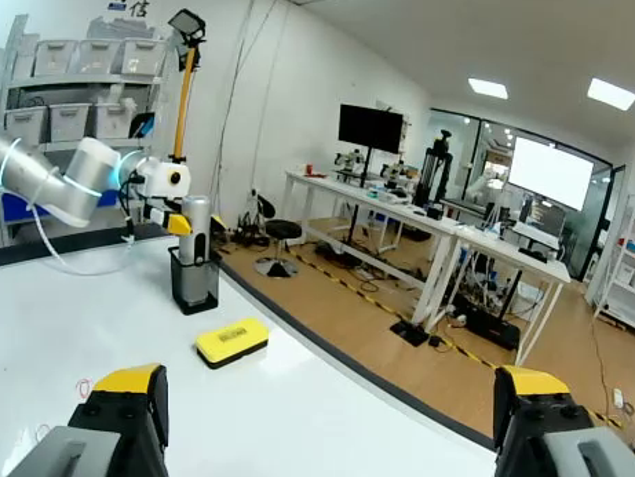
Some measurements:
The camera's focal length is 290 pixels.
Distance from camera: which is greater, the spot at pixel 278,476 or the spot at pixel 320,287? The spot at pixel 320,287 is farther.
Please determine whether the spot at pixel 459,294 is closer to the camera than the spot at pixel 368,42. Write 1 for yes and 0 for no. 1
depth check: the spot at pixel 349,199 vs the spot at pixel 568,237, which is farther The spot at pixel 568,237 is farther.
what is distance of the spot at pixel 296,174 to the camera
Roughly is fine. I'd say 2.6 meters.
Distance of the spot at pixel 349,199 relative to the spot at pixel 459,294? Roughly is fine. 1.3 meters
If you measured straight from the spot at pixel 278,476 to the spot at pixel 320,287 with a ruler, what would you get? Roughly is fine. Somewhere around 2.0 meters.
